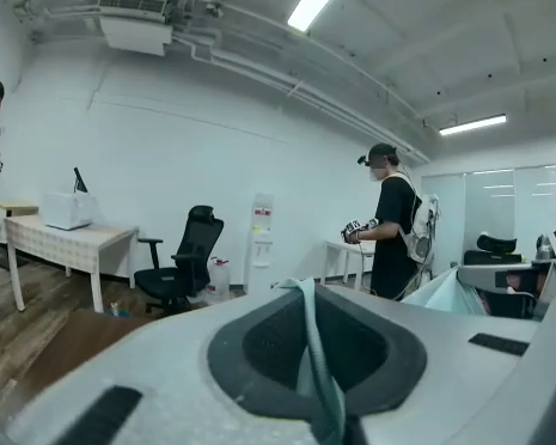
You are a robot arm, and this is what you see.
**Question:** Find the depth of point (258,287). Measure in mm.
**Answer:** Its depth is about 2297 mm.

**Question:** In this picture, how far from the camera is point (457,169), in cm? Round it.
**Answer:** I'd estimate 281 cm.

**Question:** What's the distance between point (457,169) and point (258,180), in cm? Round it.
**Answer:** Estimated: 443 cm.

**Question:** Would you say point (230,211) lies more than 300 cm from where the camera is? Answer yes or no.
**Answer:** no

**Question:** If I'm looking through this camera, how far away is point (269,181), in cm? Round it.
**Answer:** That's 246 cm.

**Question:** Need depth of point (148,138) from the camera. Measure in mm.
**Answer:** Looks like 1843 mm.

